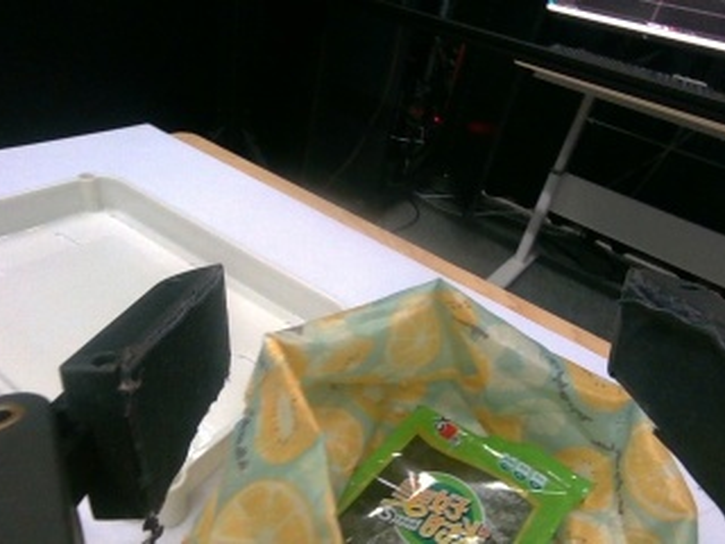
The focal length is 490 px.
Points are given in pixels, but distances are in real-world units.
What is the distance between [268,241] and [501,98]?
1658mm

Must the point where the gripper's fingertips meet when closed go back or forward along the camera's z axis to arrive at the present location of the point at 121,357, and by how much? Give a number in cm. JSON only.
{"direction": "back", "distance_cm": 5.1}

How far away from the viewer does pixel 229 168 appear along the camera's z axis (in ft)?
2.09

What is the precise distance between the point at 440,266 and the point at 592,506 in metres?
0.34

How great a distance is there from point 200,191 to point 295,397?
0.42m

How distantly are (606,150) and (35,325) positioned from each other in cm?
178.6

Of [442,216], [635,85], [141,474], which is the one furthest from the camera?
[442,216]

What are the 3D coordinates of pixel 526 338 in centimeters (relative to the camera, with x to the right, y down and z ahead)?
(9.5, 3.9, 28.4)

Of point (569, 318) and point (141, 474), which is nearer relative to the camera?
point (141, 474)

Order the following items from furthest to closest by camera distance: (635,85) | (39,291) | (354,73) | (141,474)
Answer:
(354,73) → (635,85) → (39,291) → (141,474)

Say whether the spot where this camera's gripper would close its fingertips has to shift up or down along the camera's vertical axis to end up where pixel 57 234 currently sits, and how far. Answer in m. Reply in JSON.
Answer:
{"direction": "up", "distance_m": 0.041}

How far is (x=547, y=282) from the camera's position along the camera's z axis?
1.76 metres

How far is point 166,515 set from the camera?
25.9cm

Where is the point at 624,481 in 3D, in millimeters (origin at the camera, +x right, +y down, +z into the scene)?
(145, 116, 268)

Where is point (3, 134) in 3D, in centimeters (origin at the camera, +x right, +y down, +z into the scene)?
(-79.4, -30.4, 109.5)

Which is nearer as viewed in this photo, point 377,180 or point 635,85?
point 635,85

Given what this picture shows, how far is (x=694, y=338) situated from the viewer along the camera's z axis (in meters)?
0.07

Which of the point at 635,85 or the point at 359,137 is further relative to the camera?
the point at 359,137

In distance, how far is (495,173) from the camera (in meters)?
2.01

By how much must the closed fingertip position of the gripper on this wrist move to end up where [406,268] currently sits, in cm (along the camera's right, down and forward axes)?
(3.7, -1.0, 41.3)

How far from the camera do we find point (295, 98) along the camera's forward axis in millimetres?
1570

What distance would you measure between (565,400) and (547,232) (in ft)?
6.32

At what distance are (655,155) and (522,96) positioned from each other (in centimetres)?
51.1

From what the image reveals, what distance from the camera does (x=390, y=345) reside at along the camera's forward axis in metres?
0.27

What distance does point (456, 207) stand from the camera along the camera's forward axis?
6.861ft

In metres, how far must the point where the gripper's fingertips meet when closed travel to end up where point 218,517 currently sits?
0.15

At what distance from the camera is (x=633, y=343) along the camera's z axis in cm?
8.6
